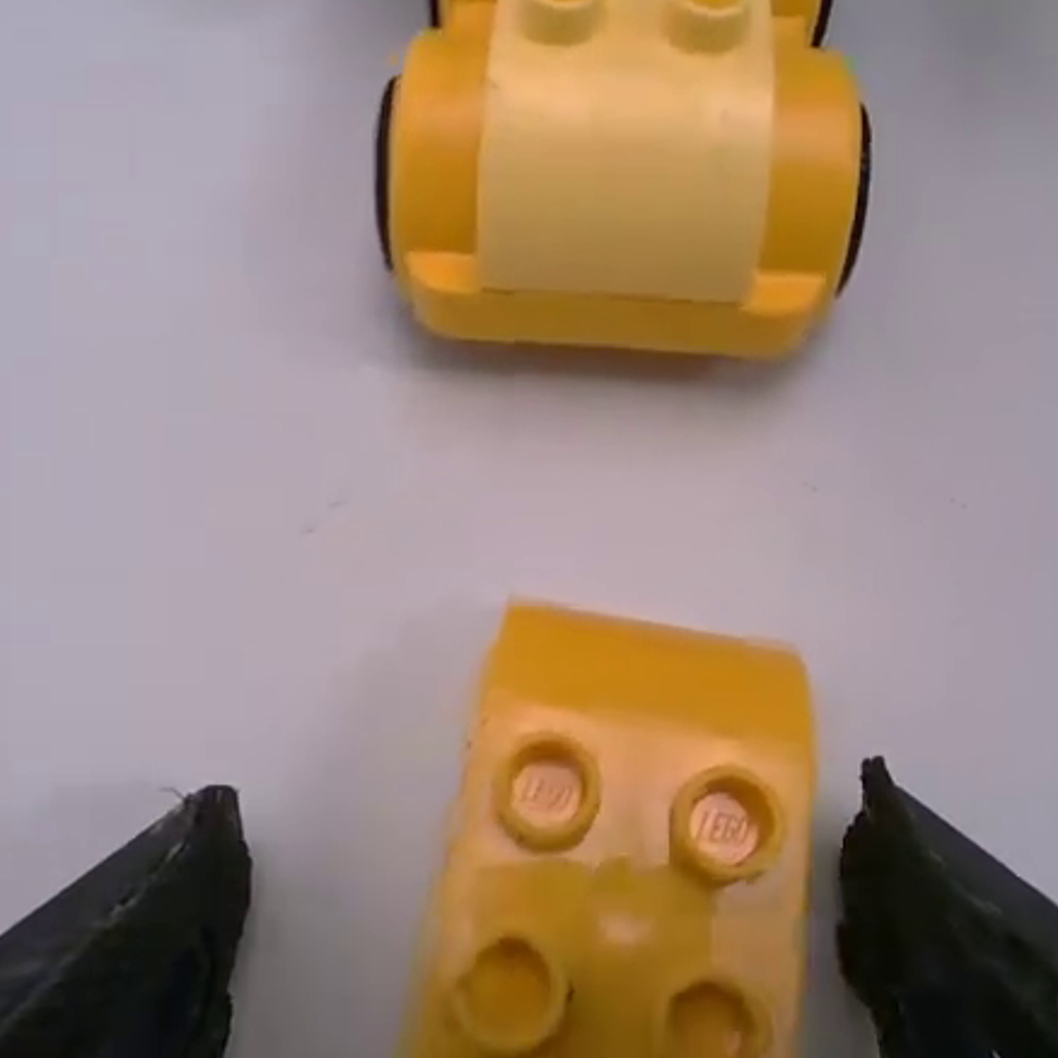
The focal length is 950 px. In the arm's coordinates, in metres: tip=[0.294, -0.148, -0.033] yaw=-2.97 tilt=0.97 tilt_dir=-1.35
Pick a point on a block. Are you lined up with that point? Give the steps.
Block: pixel (631, 940)
Spot straight below the gripper: (539, 842)
Error right in the image ≈ 0.008 m
Error up in the image ≈ -0.010 m
Image right, in the arm's axes = (cos(yaw), sin(yaw)) = (cos(-2.97), sin(-2.97)) = (-0.985, -0.171)
Image up, in the arm's axes = (-sin(yaw), cos(yaw)) = (0.171, -0.985)
Move = error right * image right + error up * image up = 0.008 * (-0.985, -0.171) + (-0.010) * (0.171, -0.985) = (-0.010, 0.008) m
New position = tip + move = (0.294, -0.148) + (-0.010, 0.008) = (0.284, -0.140) m
Distance to move = sqrt((-0.010)^2 + 0.008^2) = 0.013 m
Lined up (within 0.02 m)? 0.013 < 0.02, so yes
